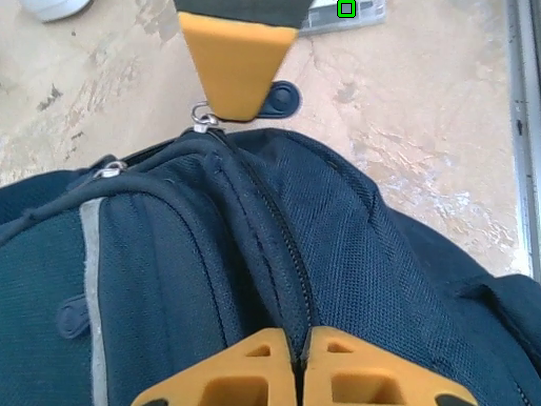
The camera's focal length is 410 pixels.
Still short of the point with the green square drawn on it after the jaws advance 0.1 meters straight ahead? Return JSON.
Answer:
{"result": true}
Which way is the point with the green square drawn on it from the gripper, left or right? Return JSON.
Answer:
{"result": "right"}
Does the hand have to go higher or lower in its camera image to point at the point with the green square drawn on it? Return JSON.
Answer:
{"result": "up"}
